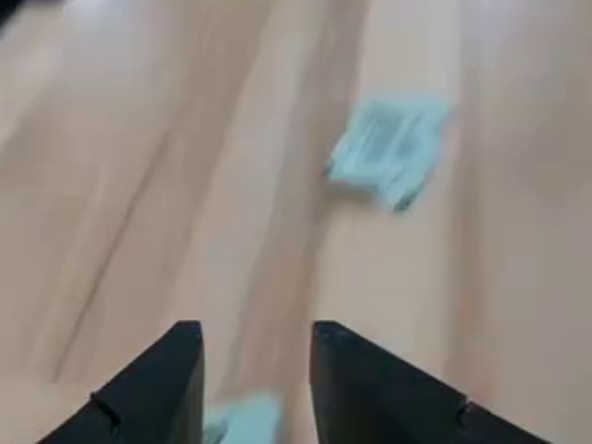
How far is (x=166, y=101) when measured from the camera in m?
0.27

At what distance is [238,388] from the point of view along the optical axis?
0.18 meters

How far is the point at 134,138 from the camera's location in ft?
0.84

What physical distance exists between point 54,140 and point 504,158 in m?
0.18

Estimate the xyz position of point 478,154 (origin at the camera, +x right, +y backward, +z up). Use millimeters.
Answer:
(65, -246, 25)

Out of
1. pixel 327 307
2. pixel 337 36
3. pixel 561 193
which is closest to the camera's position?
pixel 327 307

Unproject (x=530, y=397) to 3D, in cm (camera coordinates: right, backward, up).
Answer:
(6.1, -18.2, -4.7)

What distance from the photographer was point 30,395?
0.18m

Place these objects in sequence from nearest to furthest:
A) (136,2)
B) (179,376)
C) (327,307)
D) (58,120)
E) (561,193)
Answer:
1. (179,376)
2. (327,307)
3. (561,193)
4. (58,120)
5. (136,2)

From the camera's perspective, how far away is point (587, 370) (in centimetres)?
18.8

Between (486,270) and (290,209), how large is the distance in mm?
67

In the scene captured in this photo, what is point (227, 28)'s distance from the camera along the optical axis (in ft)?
1.02

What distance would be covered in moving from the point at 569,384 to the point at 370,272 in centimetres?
6.3

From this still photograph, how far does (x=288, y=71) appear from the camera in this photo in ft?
0.94

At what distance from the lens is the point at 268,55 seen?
0.964 feet

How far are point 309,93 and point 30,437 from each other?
0.17 metres

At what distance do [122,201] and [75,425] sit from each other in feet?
0.58

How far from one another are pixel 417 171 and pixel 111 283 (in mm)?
116

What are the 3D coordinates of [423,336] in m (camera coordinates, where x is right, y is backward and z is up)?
(0.036, -0.195, -0.034)

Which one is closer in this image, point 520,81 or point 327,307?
point 327,307

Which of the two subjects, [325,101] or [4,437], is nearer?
[4,437]

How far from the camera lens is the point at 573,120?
0.846 ft
